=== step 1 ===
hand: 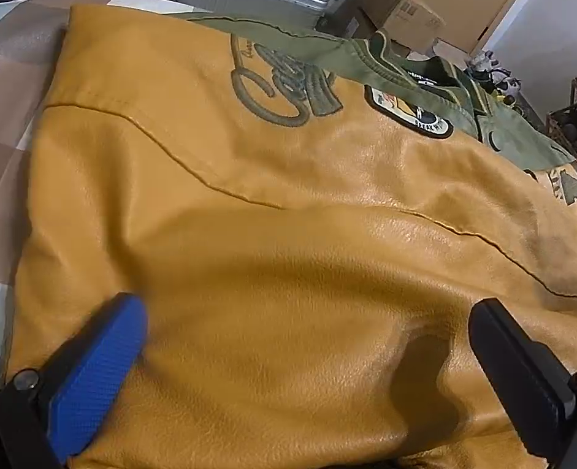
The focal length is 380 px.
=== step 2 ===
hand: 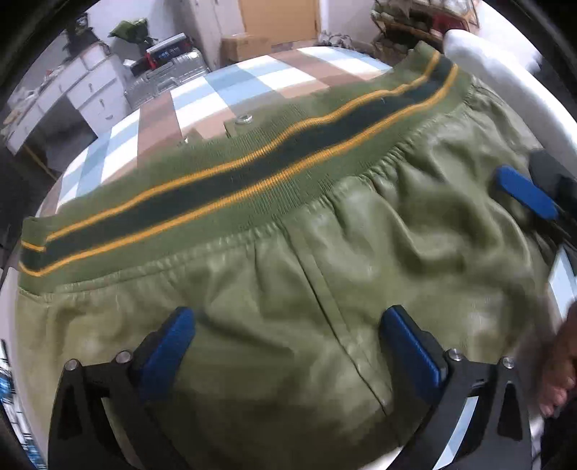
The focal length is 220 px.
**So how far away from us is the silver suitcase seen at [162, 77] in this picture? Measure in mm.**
784 millimeters

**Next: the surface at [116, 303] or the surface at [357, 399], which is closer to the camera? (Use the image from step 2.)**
The surface at [357, 399]

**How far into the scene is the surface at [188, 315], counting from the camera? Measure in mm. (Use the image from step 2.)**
101 millimeters

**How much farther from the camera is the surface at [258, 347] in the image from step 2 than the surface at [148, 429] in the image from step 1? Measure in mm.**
20 millimeters

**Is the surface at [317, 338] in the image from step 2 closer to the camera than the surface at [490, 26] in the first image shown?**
Yes

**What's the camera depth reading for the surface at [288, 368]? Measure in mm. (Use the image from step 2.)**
96 millimeters

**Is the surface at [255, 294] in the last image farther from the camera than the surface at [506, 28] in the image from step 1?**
No

